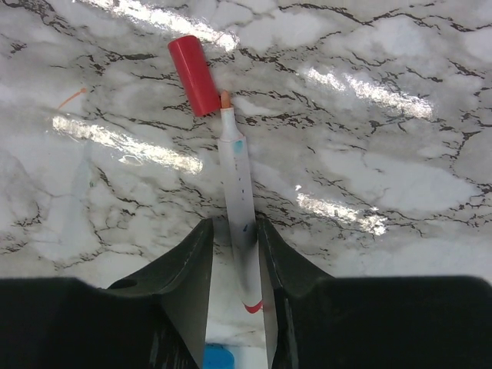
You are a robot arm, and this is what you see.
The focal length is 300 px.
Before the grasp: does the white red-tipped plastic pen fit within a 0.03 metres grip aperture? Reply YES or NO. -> YES
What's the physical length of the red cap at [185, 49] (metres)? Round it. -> approximately 0.03 metres
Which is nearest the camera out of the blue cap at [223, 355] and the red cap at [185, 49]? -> the red cap
